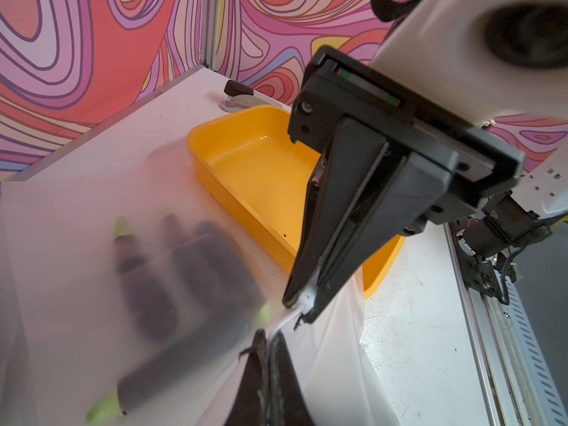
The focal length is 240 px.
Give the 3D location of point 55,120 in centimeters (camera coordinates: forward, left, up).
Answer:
(35.4, 37.1, 14.1)

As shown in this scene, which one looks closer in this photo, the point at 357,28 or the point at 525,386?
the point at 525,386

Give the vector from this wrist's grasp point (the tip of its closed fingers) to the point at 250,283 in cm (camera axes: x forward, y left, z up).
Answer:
(23.2, 4.0, -4.2)

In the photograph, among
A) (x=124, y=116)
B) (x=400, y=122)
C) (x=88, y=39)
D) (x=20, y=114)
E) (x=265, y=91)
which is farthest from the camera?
(x=265, y=91)

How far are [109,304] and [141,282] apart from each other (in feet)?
0.12

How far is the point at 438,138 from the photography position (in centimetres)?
10.6

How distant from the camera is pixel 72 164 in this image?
339 mm

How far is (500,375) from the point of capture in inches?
14.93

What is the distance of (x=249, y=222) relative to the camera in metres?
0.35

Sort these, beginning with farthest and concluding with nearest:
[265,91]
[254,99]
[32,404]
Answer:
[265,91] > [254,99] > [32,404]

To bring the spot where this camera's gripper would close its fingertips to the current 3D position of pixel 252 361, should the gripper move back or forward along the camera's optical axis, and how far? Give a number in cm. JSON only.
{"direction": "back", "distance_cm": 2.0}

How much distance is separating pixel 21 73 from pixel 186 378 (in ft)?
1.39

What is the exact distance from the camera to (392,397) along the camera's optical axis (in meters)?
0.31

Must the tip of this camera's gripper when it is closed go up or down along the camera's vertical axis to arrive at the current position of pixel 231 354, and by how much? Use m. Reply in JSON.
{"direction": "down", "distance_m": 0.102}

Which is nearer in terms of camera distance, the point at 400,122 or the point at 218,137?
the point at 400,122

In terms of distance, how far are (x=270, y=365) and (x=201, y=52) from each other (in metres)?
0.81

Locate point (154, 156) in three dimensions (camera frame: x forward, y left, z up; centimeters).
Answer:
(40.4, 23.1, 9.5)

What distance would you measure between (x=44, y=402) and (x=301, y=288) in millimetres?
268

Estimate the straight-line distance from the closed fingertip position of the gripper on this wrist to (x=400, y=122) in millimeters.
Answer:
102

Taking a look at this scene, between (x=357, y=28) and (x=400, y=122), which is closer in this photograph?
(x=400, y=122)

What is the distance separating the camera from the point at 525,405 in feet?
1.20

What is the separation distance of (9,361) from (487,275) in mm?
695

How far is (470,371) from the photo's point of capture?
1.203ft

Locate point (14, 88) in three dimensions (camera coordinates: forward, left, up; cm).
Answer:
(28.8, 36.4, 15.7)

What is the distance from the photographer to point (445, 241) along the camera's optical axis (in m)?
0.53

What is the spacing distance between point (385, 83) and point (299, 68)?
0.64m

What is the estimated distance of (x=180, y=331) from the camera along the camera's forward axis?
0.27 metres
